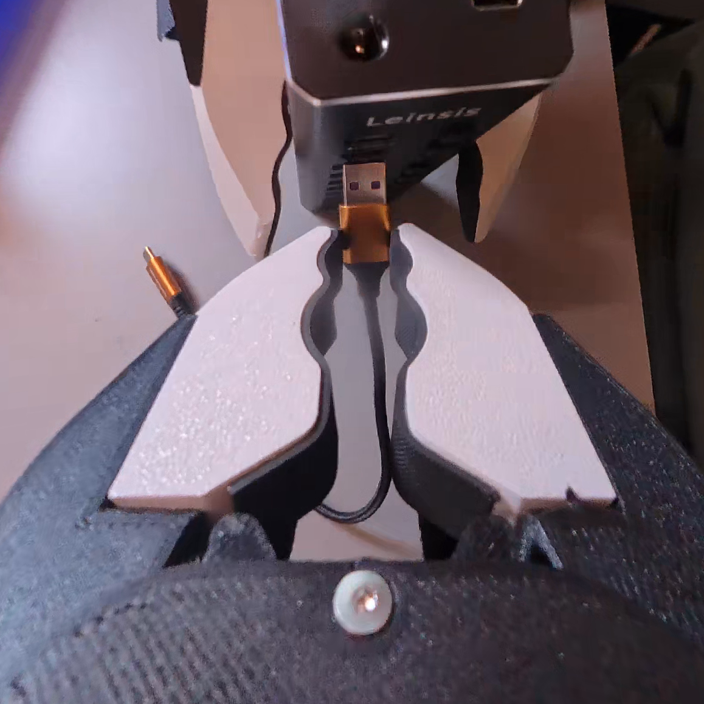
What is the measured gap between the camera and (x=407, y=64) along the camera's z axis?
0.244ft

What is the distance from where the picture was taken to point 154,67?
236 mm

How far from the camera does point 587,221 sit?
24.2 cm

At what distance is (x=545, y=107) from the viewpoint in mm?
241

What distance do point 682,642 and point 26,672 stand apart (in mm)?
62

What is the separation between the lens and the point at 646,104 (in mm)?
296

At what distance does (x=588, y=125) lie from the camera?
0.24 metres

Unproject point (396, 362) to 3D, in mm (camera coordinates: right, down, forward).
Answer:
(22, 1, 240)

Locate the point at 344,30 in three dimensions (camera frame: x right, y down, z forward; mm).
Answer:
(-1, -54, 73)

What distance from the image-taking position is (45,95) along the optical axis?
234mm

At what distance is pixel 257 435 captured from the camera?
7.5 centimetres

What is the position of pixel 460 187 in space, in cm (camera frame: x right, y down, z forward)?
(3.7, -5.8, 15.8)

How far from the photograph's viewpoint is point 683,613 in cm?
5.8
